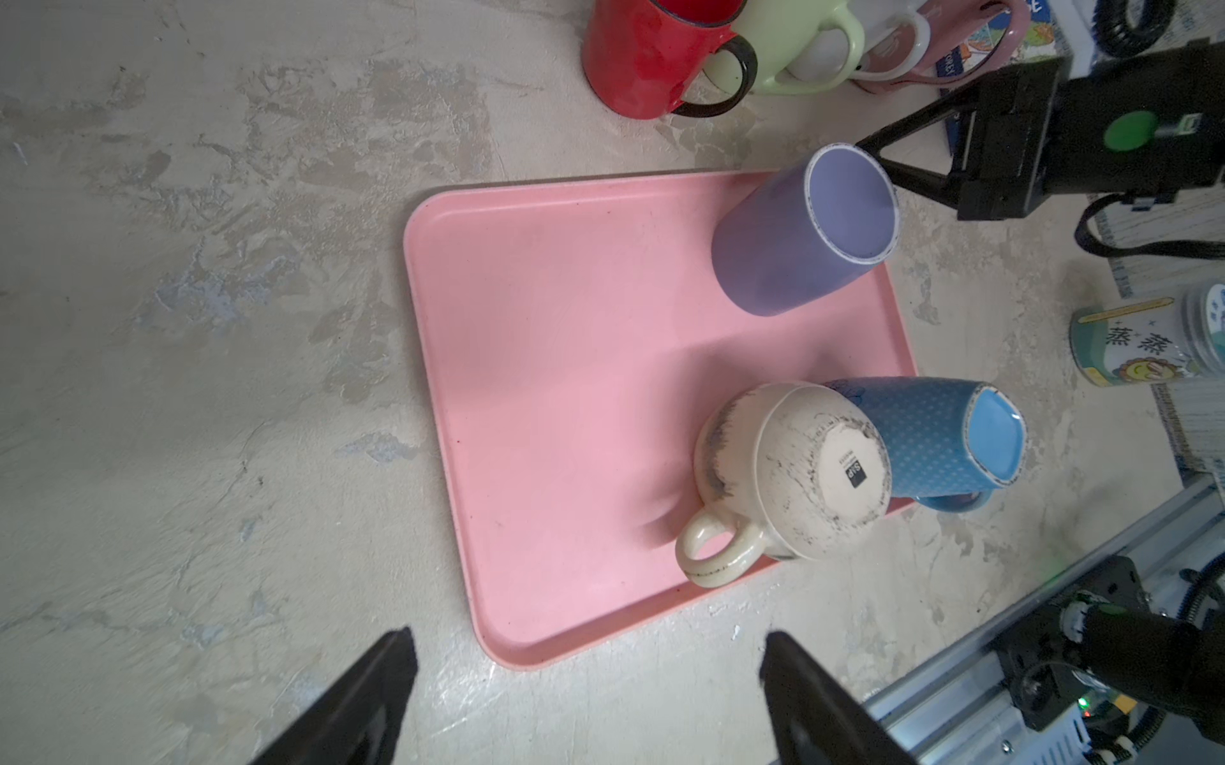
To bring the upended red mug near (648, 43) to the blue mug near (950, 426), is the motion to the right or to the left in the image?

right

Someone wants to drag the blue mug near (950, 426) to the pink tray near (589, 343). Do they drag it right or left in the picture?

left

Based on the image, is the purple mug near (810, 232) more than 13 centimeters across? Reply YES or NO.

NO

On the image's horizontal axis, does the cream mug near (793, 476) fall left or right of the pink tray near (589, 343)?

right

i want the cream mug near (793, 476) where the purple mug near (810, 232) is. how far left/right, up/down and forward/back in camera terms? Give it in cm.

right: 2.5 centimeters / up: 12.8 centimeters / forward: 3.1 centimeters

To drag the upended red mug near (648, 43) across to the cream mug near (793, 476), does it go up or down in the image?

down

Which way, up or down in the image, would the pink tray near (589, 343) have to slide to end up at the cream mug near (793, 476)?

down

